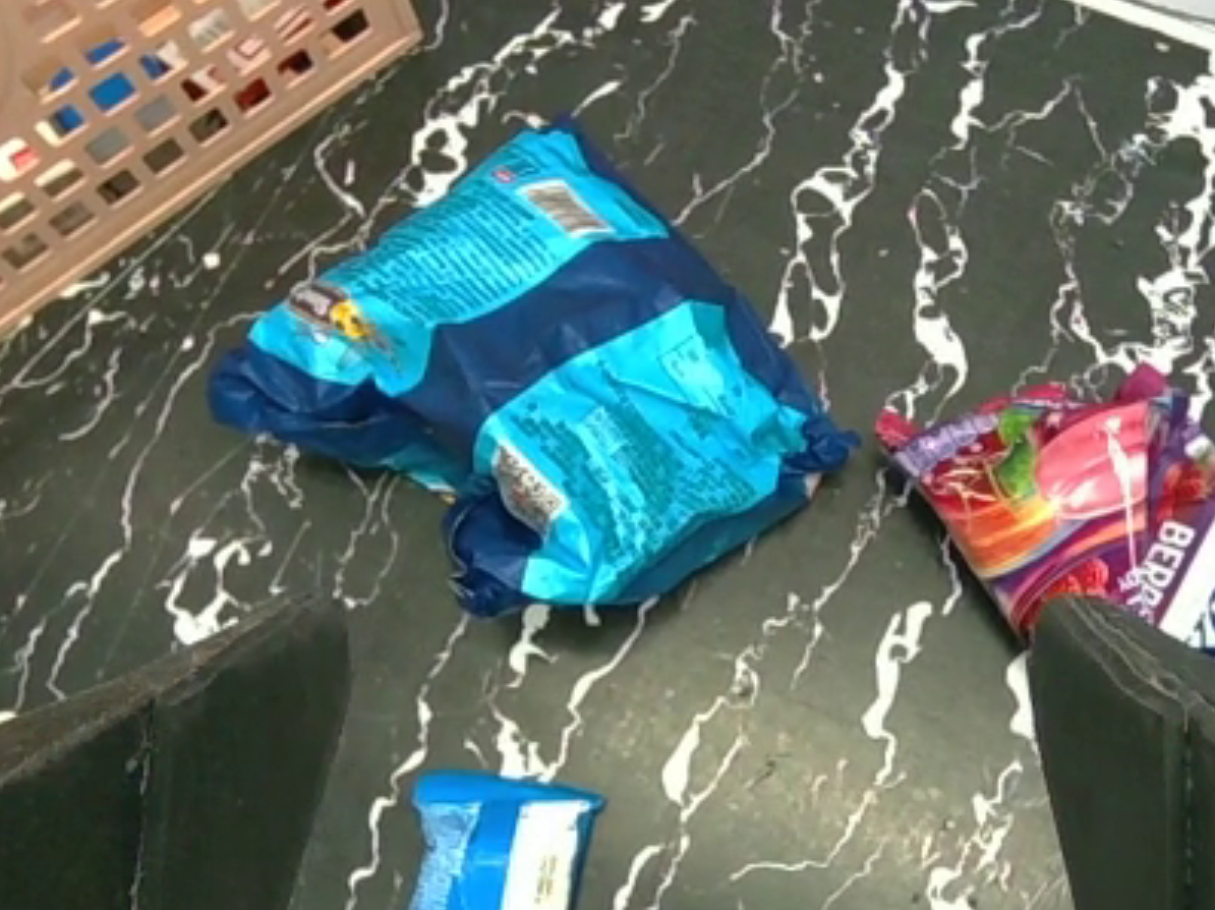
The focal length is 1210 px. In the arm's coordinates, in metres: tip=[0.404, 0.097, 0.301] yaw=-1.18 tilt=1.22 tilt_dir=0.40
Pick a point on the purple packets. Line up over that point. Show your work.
Purple packets: at (1213, 532)
Going straight down, the gripper lands at: (726, 806)
Error right in the image ≈ 0.163 m
Error up in the image ≈ 0.084 m
Image right, in the arm's axes = (cos(yaw), sin(yaw)) = (cos(-1.18), sin(-1.18)) = (0.381, -0.925)
Image up, in the arm's axes = (-sin(yaw), cos(yaw)) = (0.925, 0.381)
Move = error right · image right + error up · image up = 0.163 · (0.381, -0.925) + 0.084 · (0.925, 0.381) = (0.140, -0.119) m
New position = tip + move = (0.404, 0.097) + (0.140, -0.119) = (0.544, -0.022) m
Distance to move = √(0.140² + (-0.119)²) = 0.184 m
Lined up before moving (within 0.02 m)? 0.184 ≥ 0.02, so no
